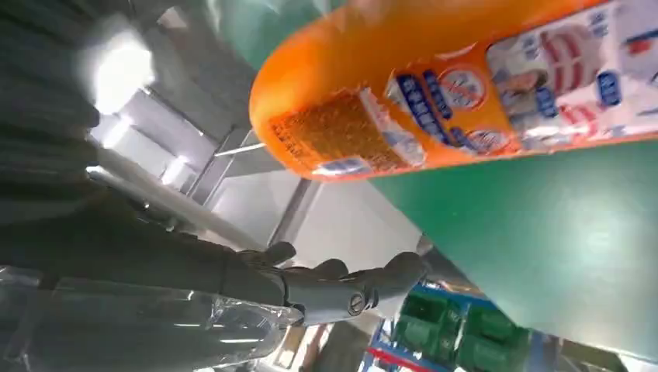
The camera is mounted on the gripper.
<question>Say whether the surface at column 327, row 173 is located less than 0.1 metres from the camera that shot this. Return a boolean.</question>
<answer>False</answer>
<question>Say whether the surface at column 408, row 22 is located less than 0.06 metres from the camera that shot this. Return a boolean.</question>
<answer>False</answer>
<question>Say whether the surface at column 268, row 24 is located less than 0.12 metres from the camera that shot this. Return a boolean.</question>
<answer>False</answer>
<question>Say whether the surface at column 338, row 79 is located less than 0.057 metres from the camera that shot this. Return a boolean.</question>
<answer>False</answer>
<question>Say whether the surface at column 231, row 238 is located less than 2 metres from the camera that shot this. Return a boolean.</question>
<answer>True</answer>
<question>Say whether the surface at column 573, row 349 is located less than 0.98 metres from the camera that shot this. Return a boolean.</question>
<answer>False</answer>
